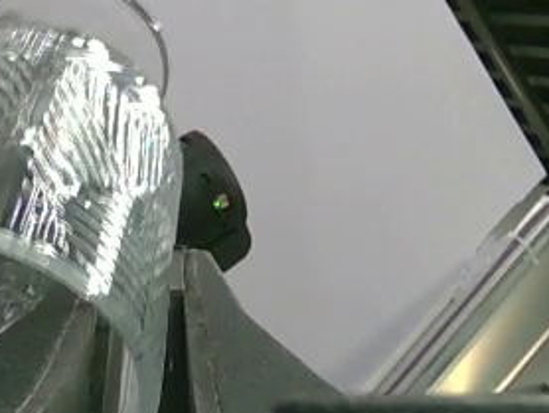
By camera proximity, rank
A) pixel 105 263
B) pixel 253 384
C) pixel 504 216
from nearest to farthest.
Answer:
pixel 253 384
pixel 105 263
pixel 504 216

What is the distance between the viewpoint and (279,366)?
8.9 centimetres

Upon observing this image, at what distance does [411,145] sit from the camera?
850 mm

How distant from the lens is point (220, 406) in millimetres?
75

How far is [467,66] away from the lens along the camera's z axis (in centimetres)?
85.3

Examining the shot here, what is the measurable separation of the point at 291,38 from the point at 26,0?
255 mm

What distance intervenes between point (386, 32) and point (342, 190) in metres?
0.167

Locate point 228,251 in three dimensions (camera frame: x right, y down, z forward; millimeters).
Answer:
(-25, 23, 402)

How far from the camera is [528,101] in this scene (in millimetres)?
3101

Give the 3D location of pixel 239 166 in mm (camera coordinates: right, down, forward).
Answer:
(-35, -39, 759)

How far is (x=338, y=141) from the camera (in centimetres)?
80.5

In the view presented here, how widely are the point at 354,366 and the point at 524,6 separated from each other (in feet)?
7.072

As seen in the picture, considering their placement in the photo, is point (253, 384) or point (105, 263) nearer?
point (253, 384)

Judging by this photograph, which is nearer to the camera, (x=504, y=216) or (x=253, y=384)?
(x=253, y=384)

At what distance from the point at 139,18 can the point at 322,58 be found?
0.194 metres

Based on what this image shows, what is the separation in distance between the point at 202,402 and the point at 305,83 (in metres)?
0.705

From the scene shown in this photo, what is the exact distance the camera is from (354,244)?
33.55 inches

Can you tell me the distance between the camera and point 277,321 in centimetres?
83.4

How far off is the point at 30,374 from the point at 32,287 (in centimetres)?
8.0

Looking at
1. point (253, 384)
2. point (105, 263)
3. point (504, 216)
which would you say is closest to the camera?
point (253, 384)

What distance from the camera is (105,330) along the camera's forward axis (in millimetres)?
117

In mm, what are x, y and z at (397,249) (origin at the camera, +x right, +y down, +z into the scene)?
(134, 47, 882)
